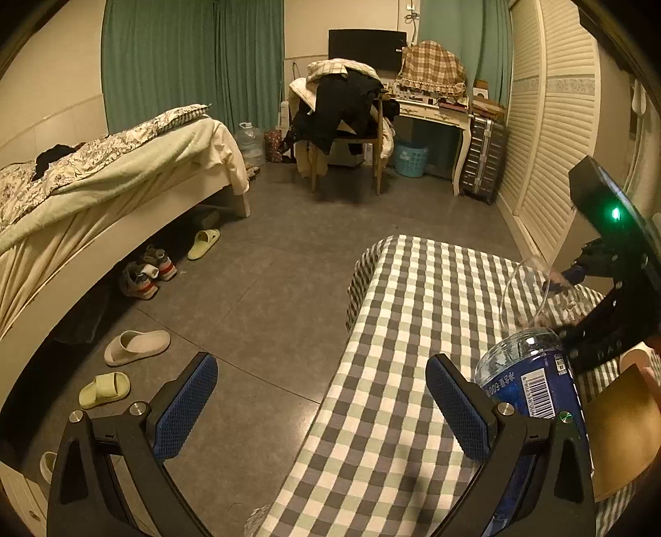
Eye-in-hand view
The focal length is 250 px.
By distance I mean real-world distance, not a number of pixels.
- point column 335, row 167–point column 422, row 280 distance: 82.6 inches
- 3D distance between point column 533, row 350 and point column 389, row 342: 4.3 inches
- point column 265, row 329 vs point column 476, row 304 closest: point column 476, row 304
- more distant of point column 422, row 280 / point column 389, row 342: point column 422, row 280
- point column 335, row 167 z distance from camera: 81.7 inches
- depth reading for point column 342, row 246: 46.9 inches
- point column 533, row 350 distance to camera: 4.3 inches
